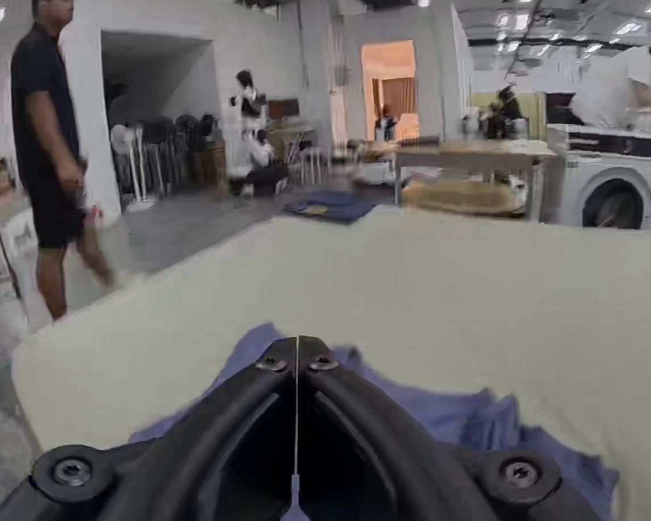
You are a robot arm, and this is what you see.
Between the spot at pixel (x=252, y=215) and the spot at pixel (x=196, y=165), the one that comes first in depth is the spot at pixel (x=252, y=215).
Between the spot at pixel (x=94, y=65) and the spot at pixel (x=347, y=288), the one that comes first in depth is the spot at pixel (x=347, y=288).
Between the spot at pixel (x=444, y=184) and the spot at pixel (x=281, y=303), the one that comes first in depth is the spot at pixel (x=281, y=303).
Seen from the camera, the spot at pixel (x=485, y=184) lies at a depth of 1.93 metres.
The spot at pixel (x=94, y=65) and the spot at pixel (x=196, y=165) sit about 2.12 metres from each other.
